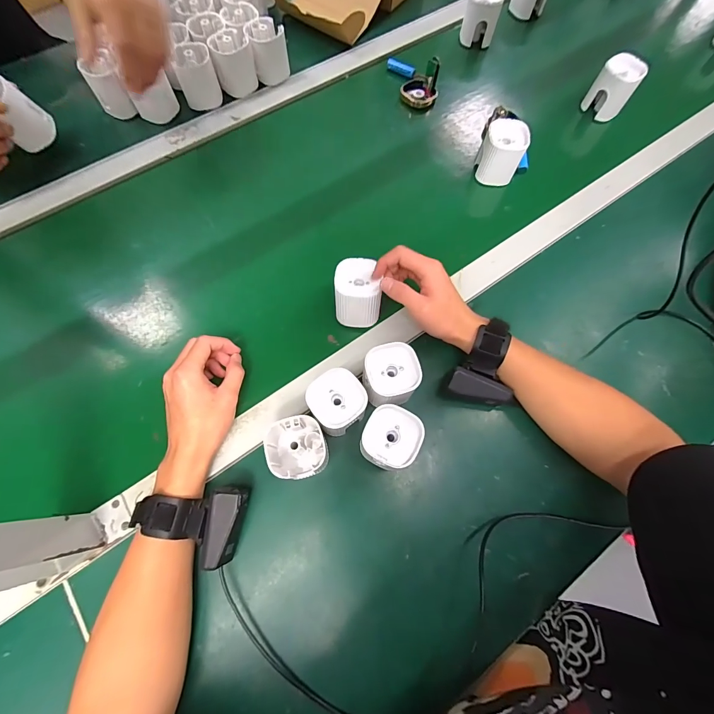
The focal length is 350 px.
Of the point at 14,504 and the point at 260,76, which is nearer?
the point at 14,504

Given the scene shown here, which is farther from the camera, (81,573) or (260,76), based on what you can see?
(260,76)

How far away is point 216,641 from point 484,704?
238 millimetres

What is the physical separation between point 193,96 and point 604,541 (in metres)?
0.806

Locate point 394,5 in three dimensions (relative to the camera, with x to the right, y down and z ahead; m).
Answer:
(0.071, -0.661, 0.667)

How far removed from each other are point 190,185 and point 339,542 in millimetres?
559

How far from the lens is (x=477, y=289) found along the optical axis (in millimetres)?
465

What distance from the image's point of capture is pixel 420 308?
372mm

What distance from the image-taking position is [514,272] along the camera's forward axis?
18.76 inches

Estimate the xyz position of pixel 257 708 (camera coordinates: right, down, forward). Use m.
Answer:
(-0.087, 0.309, 0.312)

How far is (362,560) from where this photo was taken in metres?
0.363

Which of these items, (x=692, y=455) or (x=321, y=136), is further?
(x=321, y=136)

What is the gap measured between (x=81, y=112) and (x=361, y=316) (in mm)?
564

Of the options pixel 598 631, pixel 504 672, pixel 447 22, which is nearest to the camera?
pixel 598 631

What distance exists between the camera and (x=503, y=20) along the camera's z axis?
2.308 ft

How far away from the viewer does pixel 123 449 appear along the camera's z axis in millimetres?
395

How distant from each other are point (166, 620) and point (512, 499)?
344 millimetres

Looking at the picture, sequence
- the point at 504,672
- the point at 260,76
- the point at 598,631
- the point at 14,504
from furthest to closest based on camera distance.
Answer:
the point at 260,76 > the point at 14,504 > the point at 504,672 > the point at 598,631

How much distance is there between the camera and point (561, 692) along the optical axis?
24.1cm

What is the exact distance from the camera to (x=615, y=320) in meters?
0.452

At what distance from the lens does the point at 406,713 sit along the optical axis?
30.8cm

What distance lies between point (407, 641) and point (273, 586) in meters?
0.137

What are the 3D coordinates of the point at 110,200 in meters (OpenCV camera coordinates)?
(-0.353, -0.224, 0.507)
